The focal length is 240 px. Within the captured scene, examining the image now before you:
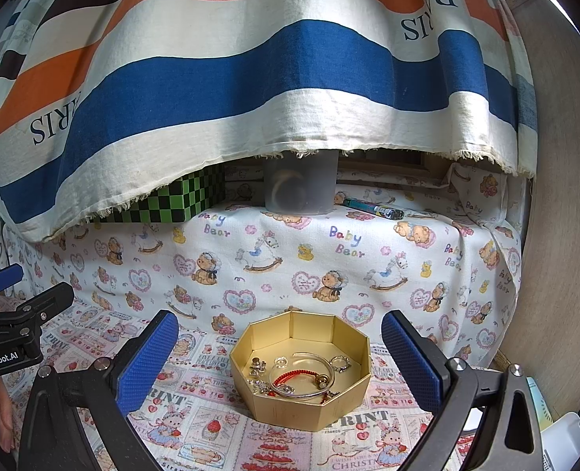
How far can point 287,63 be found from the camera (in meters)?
0.148

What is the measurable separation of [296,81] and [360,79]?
0.058 meters

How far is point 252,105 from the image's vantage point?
19.1 centimetres

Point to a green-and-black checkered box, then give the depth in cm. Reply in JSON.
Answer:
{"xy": [174, 202], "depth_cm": 20.8}

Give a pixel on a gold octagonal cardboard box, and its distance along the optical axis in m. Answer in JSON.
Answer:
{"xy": [354, 400], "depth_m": 0.158}

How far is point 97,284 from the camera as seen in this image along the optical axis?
0.266m

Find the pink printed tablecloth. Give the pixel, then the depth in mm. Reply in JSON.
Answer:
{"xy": [201, 421], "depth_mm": 144}

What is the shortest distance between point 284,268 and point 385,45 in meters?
0.257

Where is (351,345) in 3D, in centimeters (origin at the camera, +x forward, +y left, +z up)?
(22.7, -6.4, -11.3)

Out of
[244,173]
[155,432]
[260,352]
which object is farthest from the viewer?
[244,173]

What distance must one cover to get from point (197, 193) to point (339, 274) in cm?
16.9

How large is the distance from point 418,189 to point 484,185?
0.355ft

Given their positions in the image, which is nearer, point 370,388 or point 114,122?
point 114,122

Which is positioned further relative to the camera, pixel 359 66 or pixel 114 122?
pixel 359 66

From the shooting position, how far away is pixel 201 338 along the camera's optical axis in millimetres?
253

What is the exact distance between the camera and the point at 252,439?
0.135 meters

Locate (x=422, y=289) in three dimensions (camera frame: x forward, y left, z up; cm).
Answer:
(23.3, -14.5, -5.8)

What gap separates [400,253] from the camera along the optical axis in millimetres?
223

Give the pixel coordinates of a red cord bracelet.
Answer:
[286,377]

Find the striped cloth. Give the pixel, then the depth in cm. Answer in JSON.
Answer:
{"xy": [241, 73], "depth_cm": 18.5}

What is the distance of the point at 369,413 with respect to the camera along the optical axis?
0.155m

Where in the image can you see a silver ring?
(339, 363)

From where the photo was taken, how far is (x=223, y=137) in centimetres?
20.9
